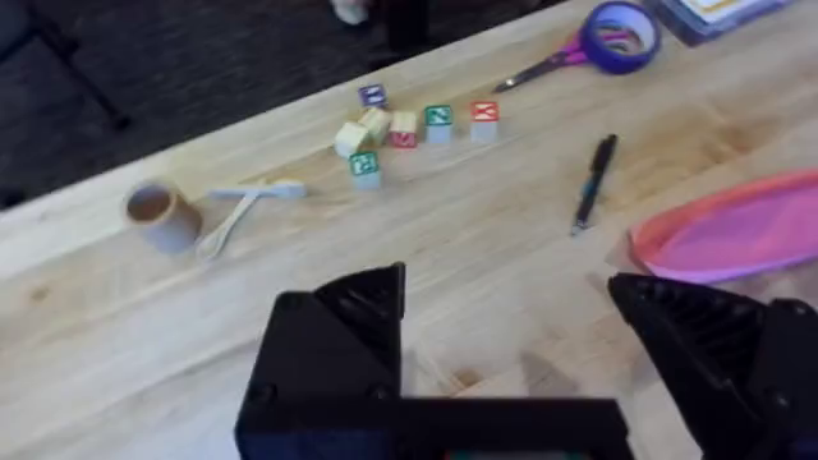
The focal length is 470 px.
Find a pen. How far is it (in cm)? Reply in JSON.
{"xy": [606, 147], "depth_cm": 52.3}
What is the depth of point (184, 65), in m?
1.846
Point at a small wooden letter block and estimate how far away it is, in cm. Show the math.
Position in the image: (439, 115)
Opposite edges: (439, 106), (439, 142)
Span in the image = 142 - 106 = 36 px
Actual span: about 4.1 cm
Distance from the camera = focal length * actual span / span in the image = 470 * 4.1 / 36 = 53.5 cm
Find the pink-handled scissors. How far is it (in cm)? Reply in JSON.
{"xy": [620, 38], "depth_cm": 59.1}
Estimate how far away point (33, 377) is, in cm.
46.4
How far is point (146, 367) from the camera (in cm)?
46.0
